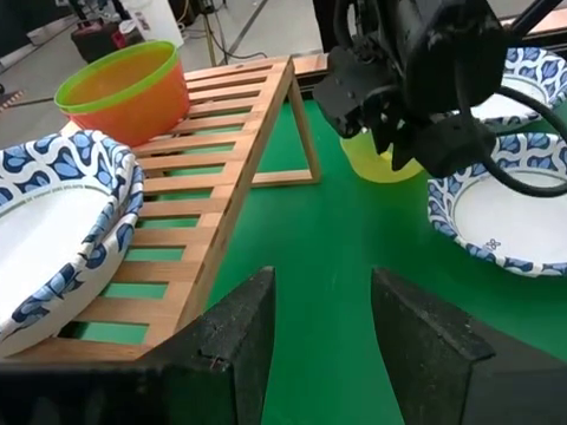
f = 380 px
Please work out how wide the small orange bowl at [124, 96] is.
[A] 4.7 centimeters [B] 2.3 centimeters [C] 9.9 centimeters [D] 1.1 centimeters
Answer: C
What distance is the small orange bowl at [124, 96] from the camera at?
[A] 47.2 centimeters [B] 30.5 centimeters
Answer: B
